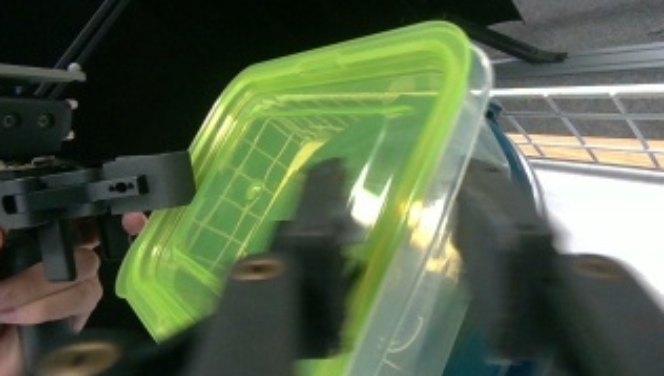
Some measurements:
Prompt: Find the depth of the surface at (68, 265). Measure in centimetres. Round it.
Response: Looks like 23 cm.

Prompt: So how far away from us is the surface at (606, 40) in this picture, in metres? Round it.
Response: That's 1.22 m.

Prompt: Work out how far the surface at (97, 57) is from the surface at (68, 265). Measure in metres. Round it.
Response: I'd say 0.97 m.

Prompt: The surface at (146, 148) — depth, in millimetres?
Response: Maybe 1167 mm.

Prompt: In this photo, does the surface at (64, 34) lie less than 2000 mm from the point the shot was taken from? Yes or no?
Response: Yes

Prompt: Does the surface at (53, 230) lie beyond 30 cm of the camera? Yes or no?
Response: No

